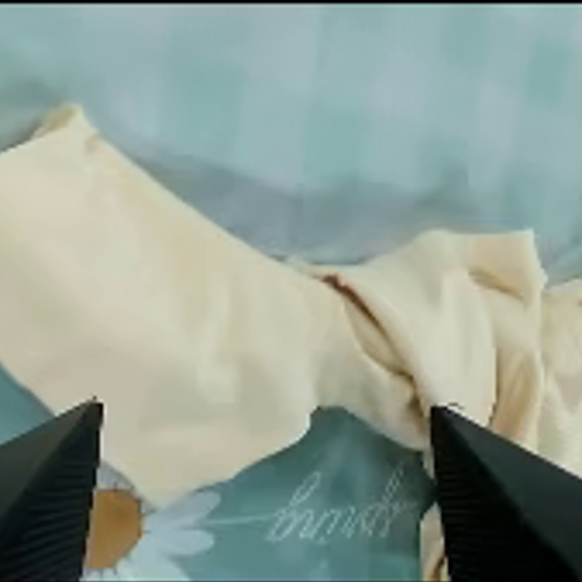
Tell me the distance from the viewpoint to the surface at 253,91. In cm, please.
Approximately 36.4 cm.
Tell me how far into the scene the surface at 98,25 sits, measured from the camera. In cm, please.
Approximately 31.4 cm.
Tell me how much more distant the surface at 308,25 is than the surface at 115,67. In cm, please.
By about 5.7 cm.
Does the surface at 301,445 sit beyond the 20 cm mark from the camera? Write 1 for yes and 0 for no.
1
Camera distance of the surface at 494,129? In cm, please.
Approximately 47.2 cm.
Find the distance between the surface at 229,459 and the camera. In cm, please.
35.9 cm from the camera.
